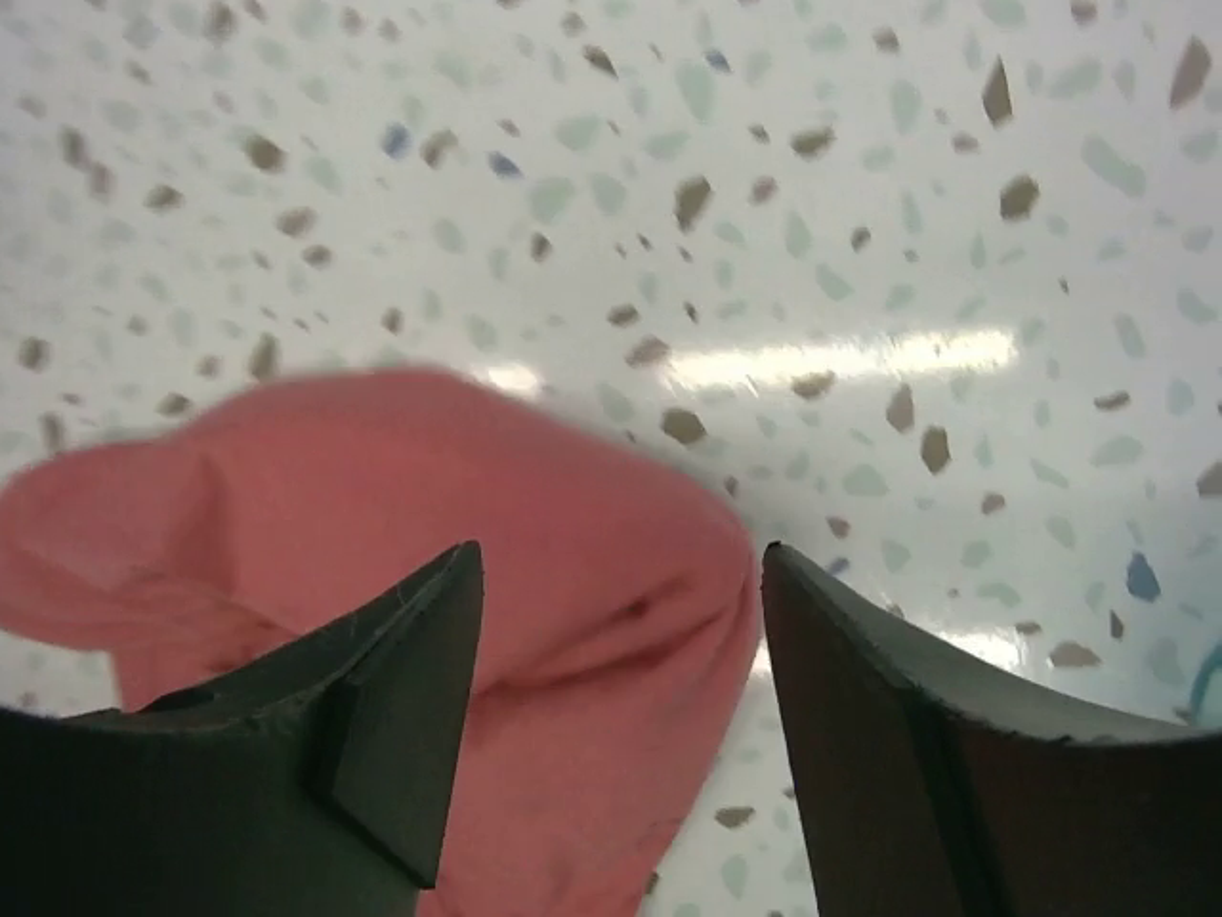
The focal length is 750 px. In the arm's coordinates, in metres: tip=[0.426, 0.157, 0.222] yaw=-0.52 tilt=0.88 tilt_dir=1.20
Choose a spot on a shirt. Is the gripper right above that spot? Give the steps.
Shirt: pixel (382, 516)
Going straight down, the gripper lands at: (700, 505)
Gap right in the picture ~ -0.146 m
Gap up in the picture ~ -0.005 m
Picture right, in the arm's axes = (cos(yaw), sin(yaw)) = (cos(-0.52), sin(-0.52)) = (0.868, -0.497)
Picture up, in the arm's axes = (-sin(yaw), cos(yaw)) = (0.497, 0.868)
Move = gap right * picture right + gap up * picture up = -0.146 * (0.868, -0.497) + (-0.005) * (0.497, 0.868) = (-0.129, 0.068) m
Goal = tip + move = (0.426, 0.157) + (-0.129, 0.068) = (0.297, 0.225) m
Length of the move = sqrt((-0.129)**2 + 0.068**2) = 0.146 m
Lined up (within 0.02 m)? 0.146 >= 0.02, so no
